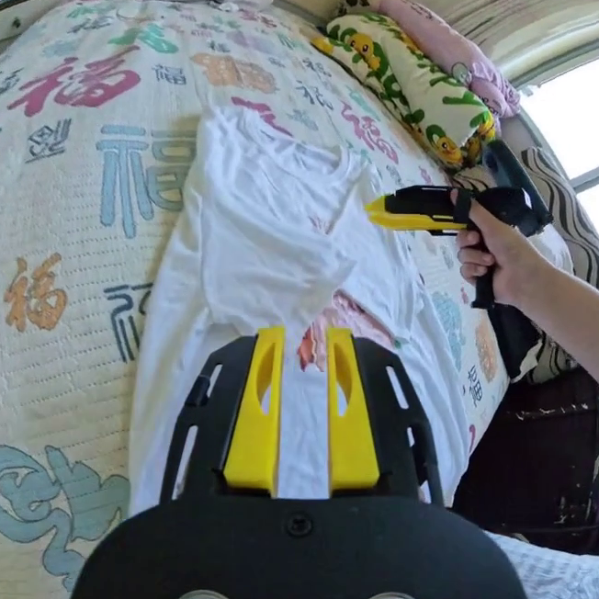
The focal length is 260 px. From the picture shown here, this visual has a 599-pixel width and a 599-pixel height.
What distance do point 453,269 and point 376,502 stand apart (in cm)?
67.3

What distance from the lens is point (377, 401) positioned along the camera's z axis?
3.07 inches

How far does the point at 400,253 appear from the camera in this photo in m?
0.43

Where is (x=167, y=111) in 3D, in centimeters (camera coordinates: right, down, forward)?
(-17.6, -25.6, 27.0)

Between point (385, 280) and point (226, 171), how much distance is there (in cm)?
27.3

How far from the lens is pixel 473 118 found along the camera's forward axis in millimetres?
692

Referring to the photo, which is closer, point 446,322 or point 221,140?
point 221,140

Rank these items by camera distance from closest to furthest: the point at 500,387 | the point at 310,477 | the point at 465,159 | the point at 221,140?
the point at 310,477, the point at 221,140, the point at 500,387, the point at 465,159

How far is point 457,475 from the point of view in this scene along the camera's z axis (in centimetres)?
35.7

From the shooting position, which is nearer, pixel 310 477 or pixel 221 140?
pixel 310 477

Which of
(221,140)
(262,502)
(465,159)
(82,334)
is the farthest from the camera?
(465,159)

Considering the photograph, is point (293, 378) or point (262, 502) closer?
point (262, 502)

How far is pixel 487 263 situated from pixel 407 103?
3.354ft

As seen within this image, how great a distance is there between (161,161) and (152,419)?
263mm

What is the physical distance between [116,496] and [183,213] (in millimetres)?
260

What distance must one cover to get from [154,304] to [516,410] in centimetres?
110.6

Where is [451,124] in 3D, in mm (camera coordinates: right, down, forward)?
(569, -683, 759)

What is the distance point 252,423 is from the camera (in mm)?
72

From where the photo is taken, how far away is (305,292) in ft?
0.94

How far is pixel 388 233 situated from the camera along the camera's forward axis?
0.44 meters

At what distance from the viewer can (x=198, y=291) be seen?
0.22 metres

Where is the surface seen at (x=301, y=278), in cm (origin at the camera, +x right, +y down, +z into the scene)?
(0.3, -2.4, 29.2)

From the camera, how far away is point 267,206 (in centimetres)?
30.5
